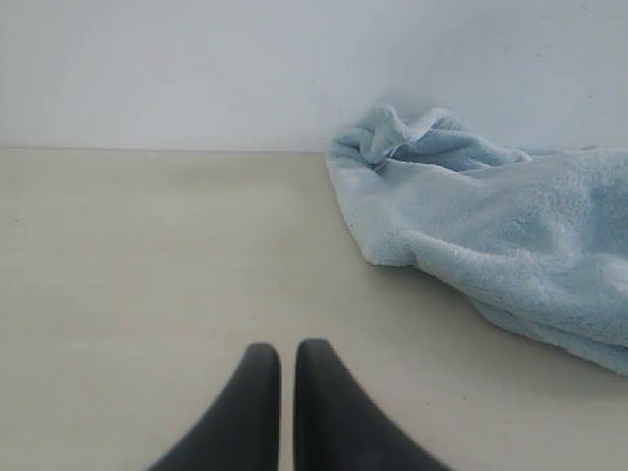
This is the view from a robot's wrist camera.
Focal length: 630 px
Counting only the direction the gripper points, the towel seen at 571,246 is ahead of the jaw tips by 31 cm.
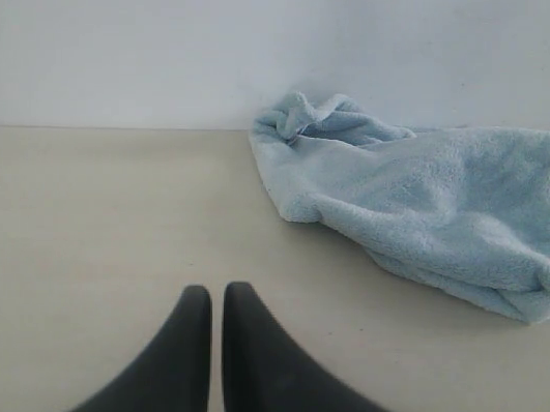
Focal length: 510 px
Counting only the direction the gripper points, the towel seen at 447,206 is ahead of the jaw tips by 32 cm.
